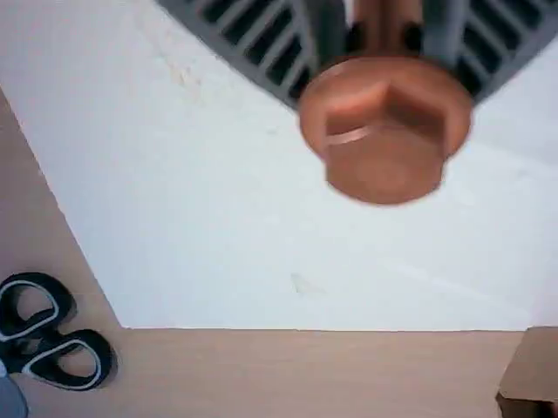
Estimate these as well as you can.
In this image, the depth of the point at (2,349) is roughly 20.9 cm.
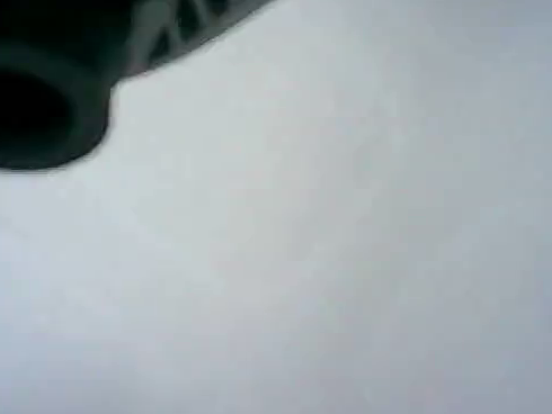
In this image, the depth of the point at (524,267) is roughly 21.8 cm.
